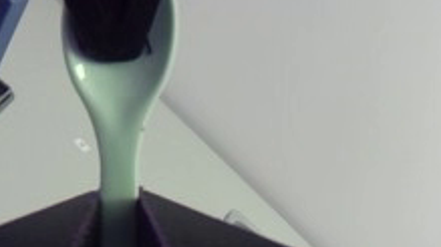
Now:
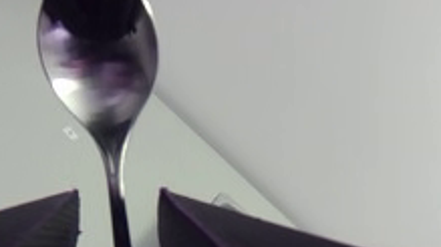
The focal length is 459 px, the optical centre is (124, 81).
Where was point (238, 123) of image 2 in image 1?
[246, 131]
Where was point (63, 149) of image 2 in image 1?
[75, 159]
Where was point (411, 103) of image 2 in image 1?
[420, 115]
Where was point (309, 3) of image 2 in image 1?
[322, 11]
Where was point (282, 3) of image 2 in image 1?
[295, 10]
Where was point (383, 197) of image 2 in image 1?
[388, 207]
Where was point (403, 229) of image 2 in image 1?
[407, 239]
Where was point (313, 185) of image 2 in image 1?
[319, 194]
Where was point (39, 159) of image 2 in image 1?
[53, 175]
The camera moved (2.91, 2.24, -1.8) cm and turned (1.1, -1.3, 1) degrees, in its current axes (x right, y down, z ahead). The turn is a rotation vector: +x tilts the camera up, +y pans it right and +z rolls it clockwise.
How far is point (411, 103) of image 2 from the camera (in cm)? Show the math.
Same point in image 1: (420, 115)
Lens distortion: too large to triangulate
Depth ~ 60.5 cm
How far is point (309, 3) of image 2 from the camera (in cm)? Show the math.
Same point in image 1: (322, 11)
Lens distortion: too large to triangulate
Depth ~ 65.4 cm
